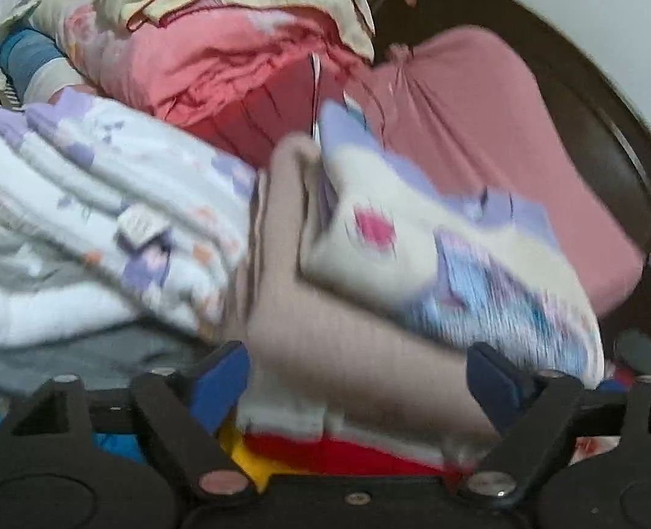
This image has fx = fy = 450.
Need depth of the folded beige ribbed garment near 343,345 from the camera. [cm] 20cm
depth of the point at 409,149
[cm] 70cm
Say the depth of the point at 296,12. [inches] 21in
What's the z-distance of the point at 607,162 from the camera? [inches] 27in
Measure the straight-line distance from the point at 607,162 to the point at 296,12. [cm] 59cm
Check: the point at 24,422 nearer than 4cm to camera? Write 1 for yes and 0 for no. 0
